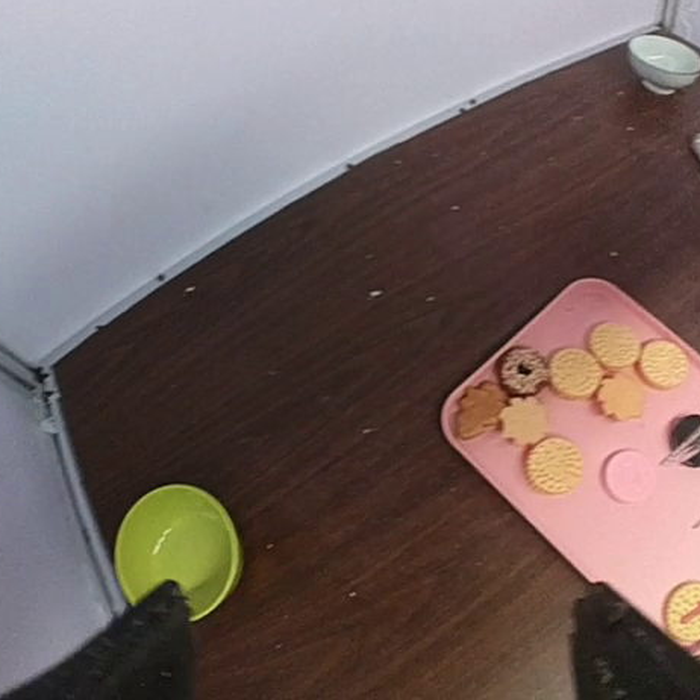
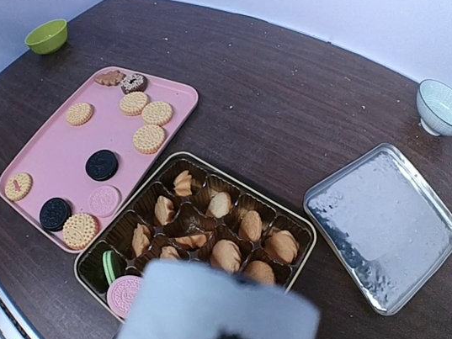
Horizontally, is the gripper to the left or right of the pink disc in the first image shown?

Left

